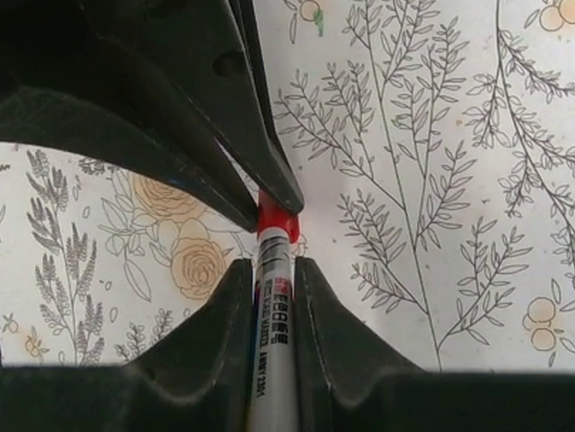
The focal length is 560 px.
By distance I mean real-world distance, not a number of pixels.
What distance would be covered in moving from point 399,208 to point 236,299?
114 mm

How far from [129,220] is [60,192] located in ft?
0.13

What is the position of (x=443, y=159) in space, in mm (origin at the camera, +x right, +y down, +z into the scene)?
(57, -21, 205)

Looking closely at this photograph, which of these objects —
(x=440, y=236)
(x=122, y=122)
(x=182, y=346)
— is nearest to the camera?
(x=182, y=346)

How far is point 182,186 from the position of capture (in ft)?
0.54

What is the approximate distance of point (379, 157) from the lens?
0.21 metres

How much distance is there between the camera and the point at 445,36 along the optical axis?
201 millimetres

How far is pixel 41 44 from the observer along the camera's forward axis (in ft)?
0.36

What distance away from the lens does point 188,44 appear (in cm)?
11.5

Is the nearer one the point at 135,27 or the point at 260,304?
the point at 135,27

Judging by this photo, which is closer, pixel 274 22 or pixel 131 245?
pixel 274 22

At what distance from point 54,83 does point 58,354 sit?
189mm

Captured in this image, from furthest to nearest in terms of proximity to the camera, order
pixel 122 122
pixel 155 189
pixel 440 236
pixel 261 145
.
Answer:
pixel 155 189 > pixel 440 236 > pixel 261 145 > pixel 122 122

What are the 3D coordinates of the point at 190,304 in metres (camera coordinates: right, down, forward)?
(-0.041, 0.038, 0.239)

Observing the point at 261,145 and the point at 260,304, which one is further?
the point at 261,145

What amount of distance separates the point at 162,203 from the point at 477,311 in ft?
0.44

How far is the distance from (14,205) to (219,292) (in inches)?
7.42

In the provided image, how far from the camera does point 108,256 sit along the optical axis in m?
0.25

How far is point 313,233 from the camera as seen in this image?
22.1 centimetres

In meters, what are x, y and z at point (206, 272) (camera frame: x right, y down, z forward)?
(-0.034, 0.023, 0.236)

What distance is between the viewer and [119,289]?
24.9 cm

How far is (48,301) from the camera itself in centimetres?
26.1
